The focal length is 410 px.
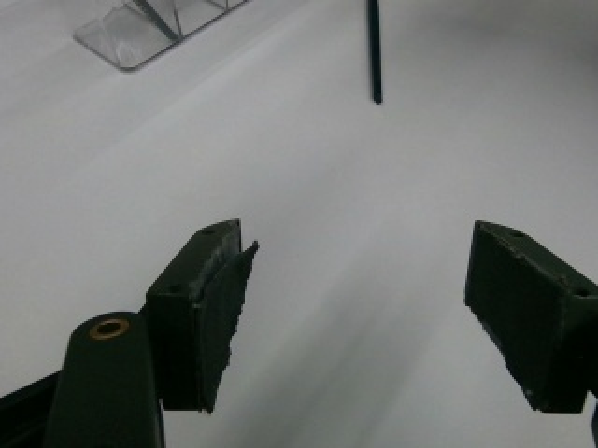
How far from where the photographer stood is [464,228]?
0.199 meters

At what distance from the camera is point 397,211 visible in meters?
0.204

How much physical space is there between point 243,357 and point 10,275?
112 mm

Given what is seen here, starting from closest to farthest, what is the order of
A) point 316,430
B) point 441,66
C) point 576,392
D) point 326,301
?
point 576,392 → point 316,430 → point 326,301 → point 441,66

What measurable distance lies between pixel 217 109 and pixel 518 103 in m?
0.184

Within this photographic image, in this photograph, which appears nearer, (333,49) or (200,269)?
(200,269)

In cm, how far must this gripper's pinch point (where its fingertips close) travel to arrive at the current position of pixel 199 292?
5.2

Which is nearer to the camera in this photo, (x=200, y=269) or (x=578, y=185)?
(x=200, y=269)

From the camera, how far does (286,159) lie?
22.0 centimetres

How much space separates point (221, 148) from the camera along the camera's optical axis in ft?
0.733

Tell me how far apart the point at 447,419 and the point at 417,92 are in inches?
7.23

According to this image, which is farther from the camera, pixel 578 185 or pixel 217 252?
pixel 578 185

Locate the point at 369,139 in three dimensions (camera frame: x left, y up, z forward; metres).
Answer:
(-0.040, 0.048, 0.228)

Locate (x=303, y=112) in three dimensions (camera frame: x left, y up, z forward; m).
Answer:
(-0.003, 0.065, 0.237)

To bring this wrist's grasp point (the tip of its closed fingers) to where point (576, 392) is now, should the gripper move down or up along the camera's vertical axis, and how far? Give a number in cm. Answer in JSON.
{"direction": "down", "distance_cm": 2.3}

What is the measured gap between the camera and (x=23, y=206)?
0.204m

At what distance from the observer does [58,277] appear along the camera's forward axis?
0.186 metres

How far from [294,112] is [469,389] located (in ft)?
0.554

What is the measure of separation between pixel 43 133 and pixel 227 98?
101 mm

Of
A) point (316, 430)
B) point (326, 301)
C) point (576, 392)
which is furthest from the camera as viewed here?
point (326, 301)

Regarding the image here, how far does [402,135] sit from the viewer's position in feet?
0.753

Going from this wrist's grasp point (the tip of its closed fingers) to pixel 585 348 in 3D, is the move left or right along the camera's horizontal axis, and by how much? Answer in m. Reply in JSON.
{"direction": "right", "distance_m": 0.034}

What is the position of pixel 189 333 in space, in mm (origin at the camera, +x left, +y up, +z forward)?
(19, -19, 71)

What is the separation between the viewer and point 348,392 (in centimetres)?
16.2

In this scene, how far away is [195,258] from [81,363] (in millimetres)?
27

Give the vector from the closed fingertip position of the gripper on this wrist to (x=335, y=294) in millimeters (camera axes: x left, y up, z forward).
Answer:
(-1, -24, 70)

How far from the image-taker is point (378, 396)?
0.527 feet
